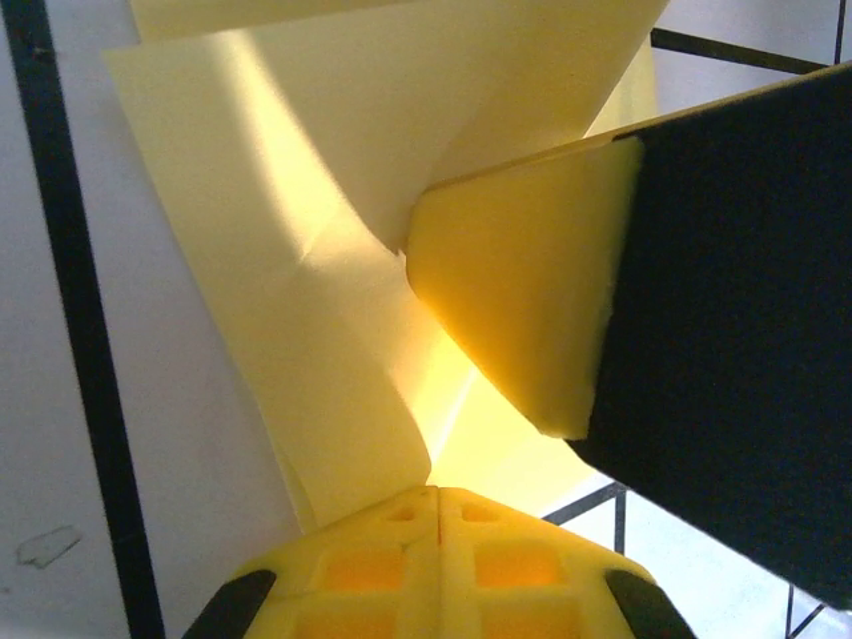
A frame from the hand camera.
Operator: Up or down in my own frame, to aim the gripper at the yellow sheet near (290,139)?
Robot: Up.
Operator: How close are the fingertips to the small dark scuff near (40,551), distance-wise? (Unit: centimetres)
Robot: 5.7cm.
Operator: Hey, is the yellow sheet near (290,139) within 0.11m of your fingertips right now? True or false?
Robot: True.
